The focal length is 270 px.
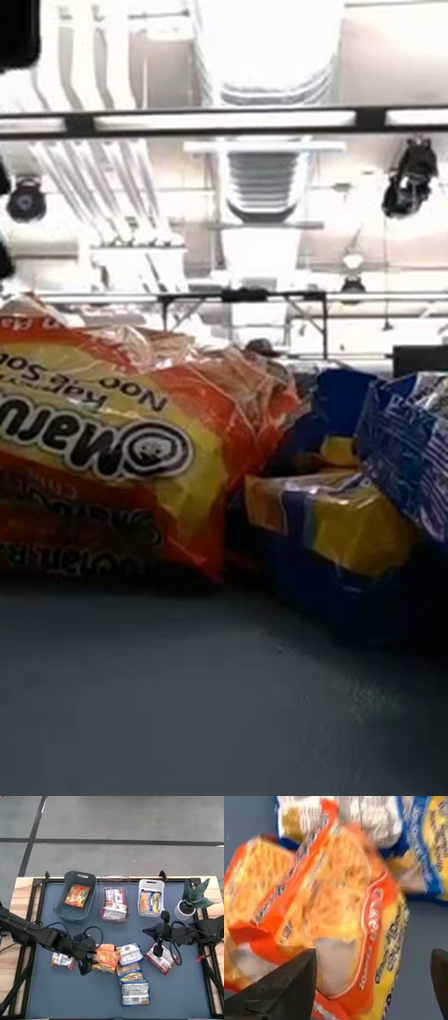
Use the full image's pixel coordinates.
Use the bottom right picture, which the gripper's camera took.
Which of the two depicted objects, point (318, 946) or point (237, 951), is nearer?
point (318, 946)

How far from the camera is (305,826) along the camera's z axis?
0.660 ft

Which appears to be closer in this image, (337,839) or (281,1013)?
(281,1013)

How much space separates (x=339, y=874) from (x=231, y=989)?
9.1cm

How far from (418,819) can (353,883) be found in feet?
0.457

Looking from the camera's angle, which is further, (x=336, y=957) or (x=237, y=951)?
(x=237, y=951)

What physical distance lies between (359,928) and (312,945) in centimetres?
3.1

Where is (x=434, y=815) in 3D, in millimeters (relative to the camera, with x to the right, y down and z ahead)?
(99, -93, 262)

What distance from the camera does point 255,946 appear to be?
0.412 feet

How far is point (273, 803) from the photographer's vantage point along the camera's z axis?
0.828 ft

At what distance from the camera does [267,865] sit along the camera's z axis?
181mm

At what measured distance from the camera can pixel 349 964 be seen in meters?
0.131

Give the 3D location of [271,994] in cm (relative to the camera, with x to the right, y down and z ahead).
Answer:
(-1.6, 2.2, 6.7)

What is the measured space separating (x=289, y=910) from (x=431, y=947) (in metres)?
0.169

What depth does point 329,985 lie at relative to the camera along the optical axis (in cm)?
13.0

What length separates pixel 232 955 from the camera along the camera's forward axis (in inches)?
6.05

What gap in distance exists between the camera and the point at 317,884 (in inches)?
5.50
